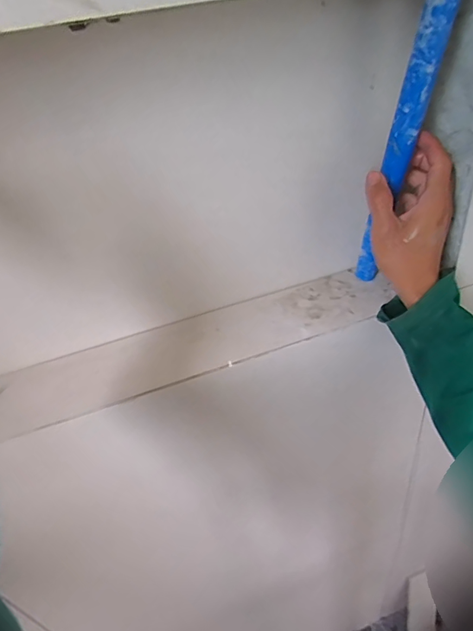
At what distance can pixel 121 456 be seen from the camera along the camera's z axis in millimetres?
463

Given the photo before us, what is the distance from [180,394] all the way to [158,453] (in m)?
0.092

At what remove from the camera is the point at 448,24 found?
11.70 inches

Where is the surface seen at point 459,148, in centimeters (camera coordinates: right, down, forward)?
(22.4, -16.7, 40.3)

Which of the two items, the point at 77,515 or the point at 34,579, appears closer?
the point at 77,515

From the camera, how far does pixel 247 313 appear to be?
0.484m

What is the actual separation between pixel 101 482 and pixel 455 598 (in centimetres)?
118.7

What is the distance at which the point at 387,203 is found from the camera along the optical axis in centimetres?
38.0

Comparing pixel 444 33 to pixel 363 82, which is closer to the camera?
pixel 444 33

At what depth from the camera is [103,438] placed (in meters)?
0.432

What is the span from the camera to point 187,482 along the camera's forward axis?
522 mm

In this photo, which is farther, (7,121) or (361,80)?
(361,80)

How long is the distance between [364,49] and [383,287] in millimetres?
240

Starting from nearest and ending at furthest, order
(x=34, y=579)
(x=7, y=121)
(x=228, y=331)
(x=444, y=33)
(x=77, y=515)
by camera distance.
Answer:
(x=444, y=33)
(x=7, y=121)
(x=228, y=331)
(x=77, y=515)
(x=34, y=579)

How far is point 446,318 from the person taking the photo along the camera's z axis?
0.398 metres

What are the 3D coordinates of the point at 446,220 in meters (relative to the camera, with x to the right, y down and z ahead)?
(0.195, -0.088, 0.377)

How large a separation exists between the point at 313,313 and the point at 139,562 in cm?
43.4

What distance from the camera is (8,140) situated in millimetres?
348

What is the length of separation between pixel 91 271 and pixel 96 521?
31.6 centimetres

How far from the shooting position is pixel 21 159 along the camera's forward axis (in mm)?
359

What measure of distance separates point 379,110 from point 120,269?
303 mm

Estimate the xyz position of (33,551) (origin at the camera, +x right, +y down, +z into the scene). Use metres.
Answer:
(-0.253, 0.294, 0.556)

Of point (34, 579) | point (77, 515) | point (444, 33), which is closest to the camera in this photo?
point (444, 33)
